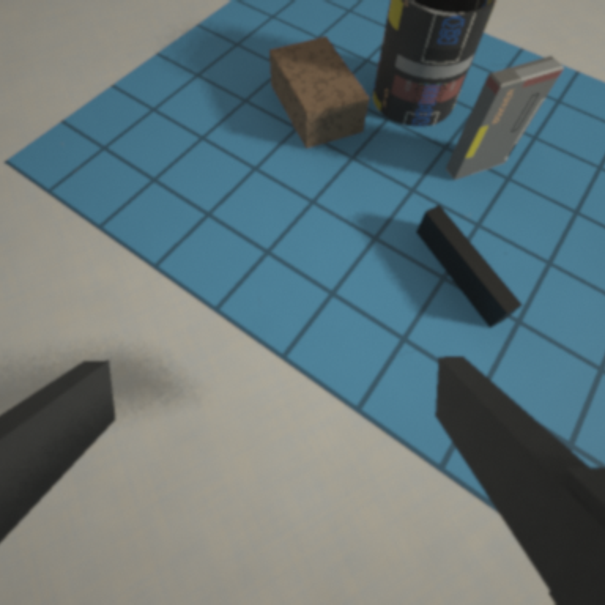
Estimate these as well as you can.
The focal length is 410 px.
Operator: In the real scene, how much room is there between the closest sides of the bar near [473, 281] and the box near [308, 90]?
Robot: 8 cm
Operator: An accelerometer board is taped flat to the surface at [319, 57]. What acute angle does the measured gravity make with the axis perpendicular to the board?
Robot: 0 deg
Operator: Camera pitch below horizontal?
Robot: 65 deg
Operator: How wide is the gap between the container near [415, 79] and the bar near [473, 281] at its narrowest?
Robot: 7 cm
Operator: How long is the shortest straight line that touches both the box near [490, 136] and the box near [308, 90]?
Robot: 5 cm
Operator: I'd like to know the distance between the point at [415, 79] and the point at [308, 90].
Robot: 6 cm
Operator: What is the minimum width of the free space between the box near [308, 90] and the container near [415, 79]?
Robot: 2 cm
